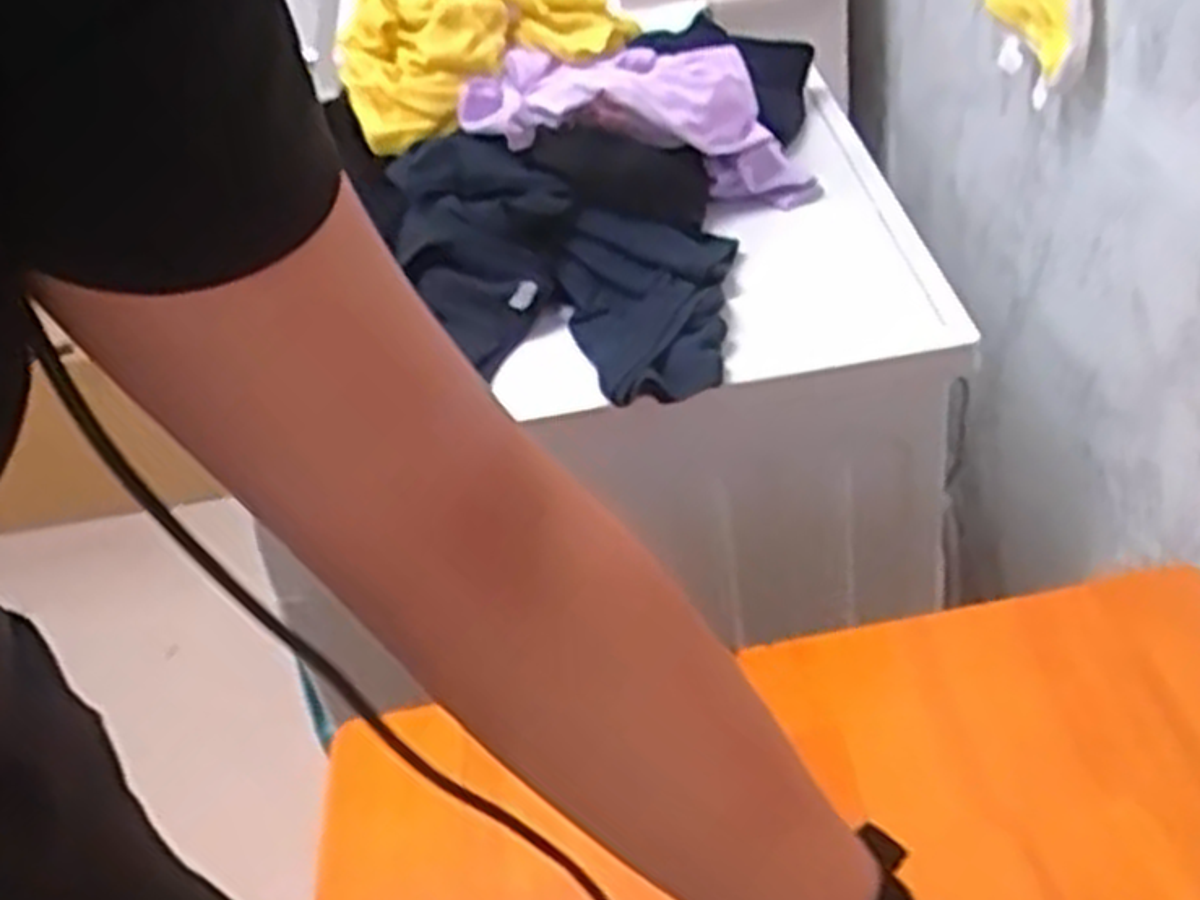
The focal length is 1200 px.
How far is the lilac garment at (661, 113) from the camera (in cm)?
101.0
